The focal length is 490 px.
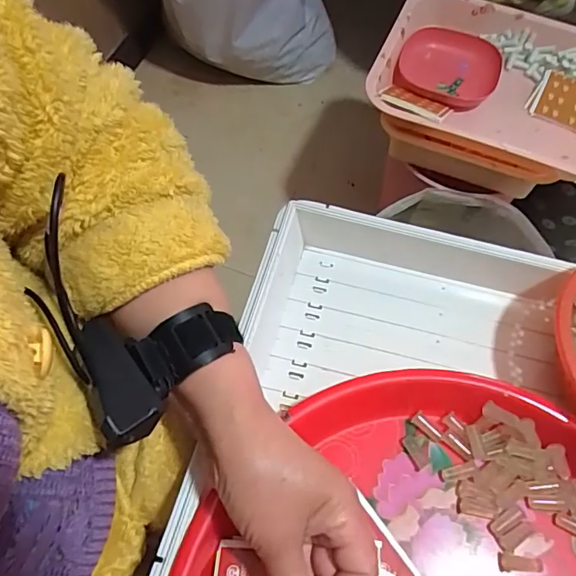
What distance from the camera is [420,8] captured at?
698 mm

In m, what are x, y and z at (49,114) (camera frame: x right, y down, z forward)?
(-0.116, -0.085, 0.241)

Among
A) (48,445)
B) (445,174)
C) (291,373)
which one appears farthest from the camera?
(445,174)

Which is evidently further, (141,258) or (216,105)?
(216,105)

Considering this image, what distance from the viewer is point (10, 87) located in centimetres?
21.4

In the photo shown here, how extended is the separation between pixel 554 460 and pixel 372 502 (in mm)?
129

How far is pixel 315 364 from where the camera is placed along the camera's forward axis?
0.40 m

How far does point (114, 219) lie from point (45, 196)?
0.131 feet

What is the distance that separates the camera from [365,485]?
354 millimetres

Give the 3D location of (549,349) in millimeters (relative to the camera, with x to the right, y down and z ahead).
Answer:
(221, 51, 411)

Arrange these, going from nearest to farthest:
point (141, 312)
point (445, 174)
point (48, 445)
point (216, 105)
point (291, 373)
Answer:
point (48, 445)
point (141, 312)
point (291, 373)
point (445, 174)
point (216, 105)

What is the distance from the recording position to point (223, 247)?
0.32 metres

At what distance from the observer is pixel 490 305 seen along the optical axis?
0.43 m

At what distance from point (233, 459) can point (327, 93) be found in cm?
103.9

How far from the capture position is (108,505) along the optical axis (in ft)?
1.12

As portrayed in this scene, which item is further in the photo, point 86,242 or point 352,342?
point 352,342

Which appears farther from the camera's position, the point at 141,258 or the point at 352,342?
the point at 352,342

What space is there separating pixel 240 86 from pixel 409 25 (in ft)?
1.93

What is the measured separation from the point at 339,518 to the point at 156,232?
192 millimetres

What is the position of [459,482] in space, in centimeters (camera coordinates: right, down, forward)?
(12.1, 13.6, 34.9)

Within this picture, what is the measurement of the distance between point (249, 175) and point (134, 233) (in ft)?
2.74

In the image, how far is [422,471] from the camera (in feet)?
1.17

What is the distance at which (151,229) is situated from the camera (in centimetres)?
29.4
